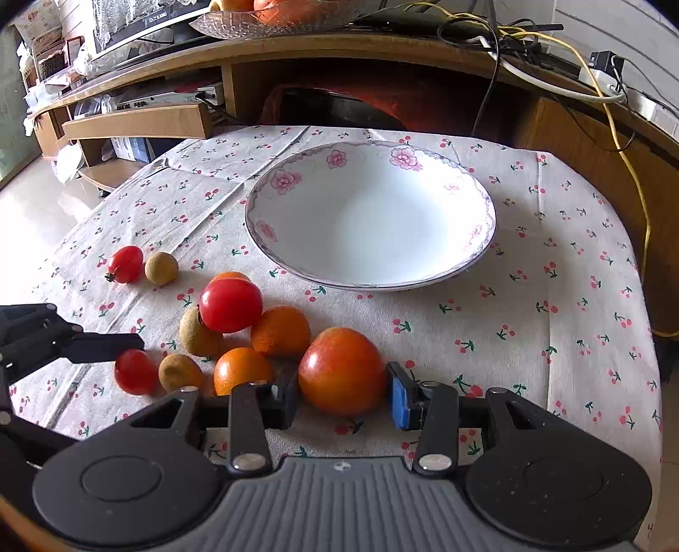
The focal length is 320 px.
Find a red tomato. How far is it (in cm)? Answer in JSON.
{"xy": [230, 304], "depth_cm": 15.3}
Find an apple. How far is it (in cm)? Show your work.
Location: (341, 370)
Opposite edges: (306, 351), (382, 398)
Span in pixels = √((382 − 306)² + (398 − 351)²) = 89 px
Physical span ≈ 4.1 cm
Depth = focal length × physical span ÷ span in pixels = 320 × 4.1 ÷ 89 = 14.7 cm
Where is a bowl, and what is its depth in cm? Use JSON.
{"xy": [476, 251], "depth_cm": 17.7}
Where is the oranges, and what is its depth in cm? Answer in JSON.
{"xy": [279, 331], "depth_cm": 15.8}
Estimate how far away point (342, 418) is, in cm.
15.5
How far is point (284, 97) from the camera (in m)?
0.400
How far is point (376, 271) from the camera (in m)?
0.206
